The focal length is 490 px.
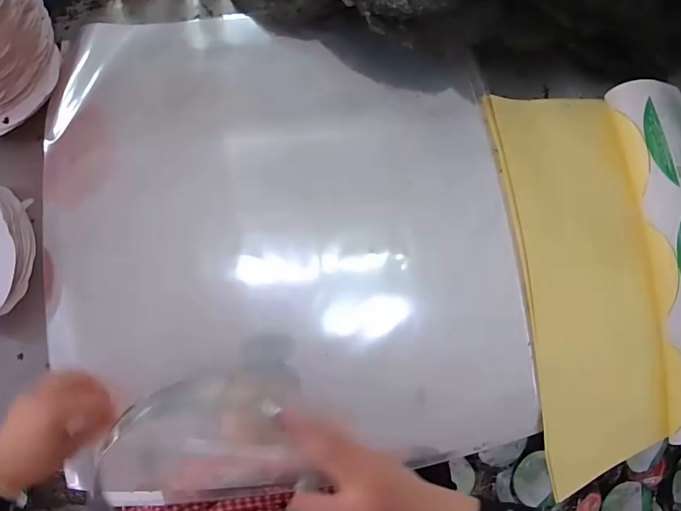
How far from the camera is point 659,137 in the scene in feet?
1.78

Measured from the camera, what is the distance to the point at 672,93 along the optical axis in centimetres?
59.1

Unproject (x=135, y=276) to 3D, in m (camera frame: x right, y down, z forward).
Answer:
(-0.211, 0.025, 0.474)

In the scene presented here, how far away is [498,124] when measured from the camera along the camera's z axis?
54.7 centimetres

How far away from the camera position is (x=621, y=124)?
56.2 cm

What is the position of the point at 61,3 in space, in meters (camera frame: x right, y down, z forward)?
(-0.365, -0.333, 0.504)

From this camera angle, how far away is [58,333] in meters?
0.44

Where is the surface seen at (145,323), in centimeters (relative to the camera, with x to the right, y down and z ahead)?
(-19.8, 7.3, 47.0)

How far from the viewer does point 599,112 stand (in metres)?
0.58

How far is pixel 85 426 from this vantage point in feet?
1.22

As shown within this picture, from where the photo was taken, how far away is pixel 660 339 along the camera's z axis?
21.24 inches

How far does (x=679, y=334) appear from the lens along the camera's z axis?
1.716 feet
